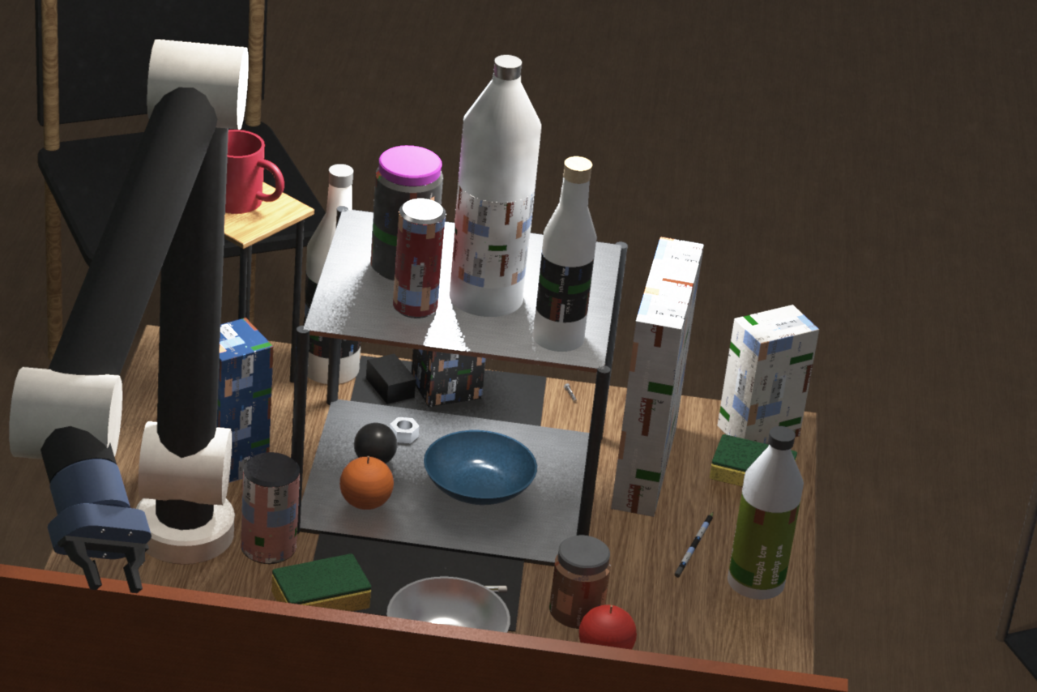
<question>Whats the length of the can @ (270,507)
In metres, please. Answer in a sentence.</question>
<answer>It measures roughly 0.13 meters.</answer>
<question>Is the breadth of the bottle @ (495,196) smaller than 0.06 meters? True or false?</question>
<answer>false</answer>
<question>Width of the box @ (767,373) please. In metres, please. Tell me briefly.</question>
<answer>0.11 meters, roughly.</answer>
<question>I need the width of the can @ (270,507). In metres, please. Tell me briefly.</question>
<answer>About 0.06 meters, judging by the image.</answer>
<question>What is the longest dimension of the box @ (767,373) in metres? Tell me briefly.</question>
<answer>Roughly 0.18 meters.</answer>
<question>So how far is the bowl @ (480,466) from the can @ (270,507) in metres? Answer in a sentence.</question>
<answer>I'd say 0.34 meters.</answer>
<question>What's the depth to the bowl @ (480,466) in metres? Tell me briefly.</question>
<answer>3.18 meters from the camera.</answer>
